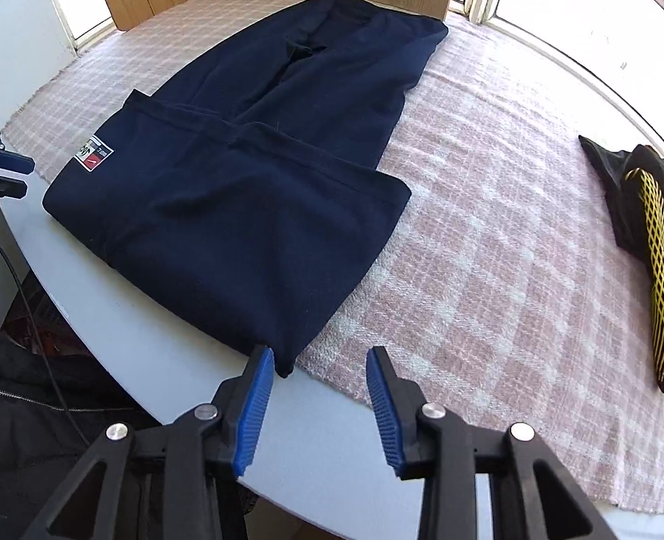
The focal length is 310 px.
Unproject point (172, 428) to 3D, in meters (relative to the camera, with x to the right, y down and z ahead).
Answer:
(-0.042, 0.042, 0.066)

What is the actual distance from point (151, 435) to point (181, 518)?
3.5 centimetres

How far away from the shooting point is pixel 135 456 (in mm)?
58

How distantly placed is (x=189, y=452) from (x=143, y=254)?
16.4cm

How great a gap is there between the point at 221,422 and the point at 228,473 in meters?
0.015

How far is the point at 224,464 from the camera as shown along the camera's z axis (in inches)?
2.43

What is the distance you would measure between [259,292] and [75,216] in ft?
0.640

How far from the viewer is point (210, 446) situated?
6.6 centimetres

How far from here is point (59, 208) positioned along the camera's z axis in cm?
20.0

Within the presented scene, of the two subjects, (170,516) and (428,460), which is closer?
(170,516)

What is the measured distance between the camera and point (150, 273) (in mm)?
180

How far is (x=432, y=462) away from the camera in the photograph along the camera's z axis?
0.063m

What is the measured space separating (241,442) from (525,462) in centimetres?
7.5

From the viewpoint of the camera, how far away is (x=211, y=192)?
0.198 m

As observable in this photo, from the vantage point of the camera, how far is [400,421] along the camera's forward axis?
0.076 m

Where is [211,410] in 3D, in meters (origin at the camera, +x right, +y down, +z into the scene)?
(-0.033, 0.040, 0.075)

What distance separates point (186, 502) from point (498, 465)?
0.258 feet

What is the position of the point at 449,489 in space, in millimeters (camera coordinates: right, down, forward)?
(26, 46, 50)

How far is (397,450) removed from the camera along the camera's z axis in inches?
2.71
